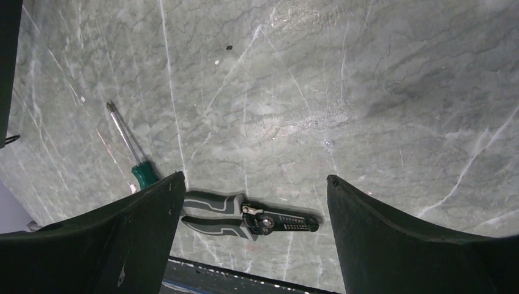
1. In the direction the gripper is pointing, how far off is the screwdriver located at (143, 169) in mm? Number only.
89
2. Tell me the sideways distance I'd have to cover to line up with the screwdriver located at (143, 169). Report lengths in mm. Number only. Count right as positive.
-130
